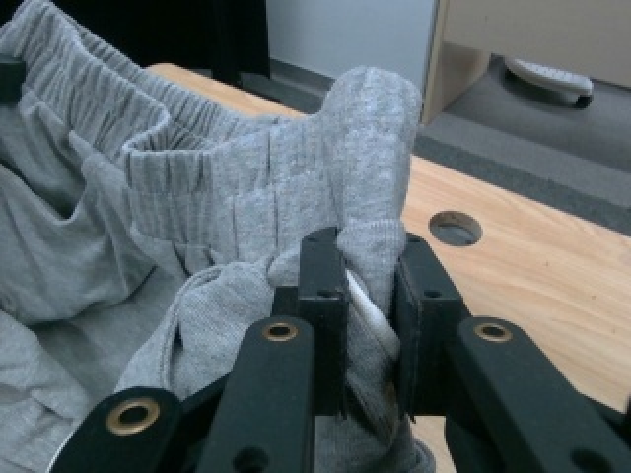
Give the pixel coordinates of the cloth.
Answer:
(231, 198)

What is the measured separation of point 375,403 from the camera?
8.6 centimetres

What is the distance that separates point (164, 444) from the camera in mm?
51

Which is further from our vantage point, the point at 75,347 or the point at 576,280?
the point at 576,280

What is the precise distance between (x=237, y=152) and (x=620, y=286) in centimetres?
35.0

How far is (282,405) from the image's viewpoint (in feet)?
0.176

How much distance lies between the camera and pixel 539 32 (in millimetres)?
1259

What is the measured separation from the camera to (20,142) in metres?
0.223

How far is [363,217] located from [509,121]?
1.791 m

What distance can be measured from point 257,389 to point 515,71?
208.5 centimetres

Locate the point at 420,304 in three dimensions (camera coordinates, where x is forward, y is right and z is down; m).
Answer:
(0.076, 0.019, 0.012)

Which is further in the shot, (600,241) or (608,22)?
(608,22)

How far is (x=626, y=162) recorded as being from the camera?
1.451 meters

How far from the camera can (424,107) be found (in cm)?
163.1

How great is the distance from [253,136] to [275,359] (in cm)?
11.2

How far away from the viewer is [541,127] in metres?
1.621

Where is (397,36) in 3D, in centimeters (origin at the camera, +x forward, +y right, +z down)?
(152.2, 29.3, -71.7)

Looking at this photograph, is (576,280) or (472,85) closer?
(576,280)
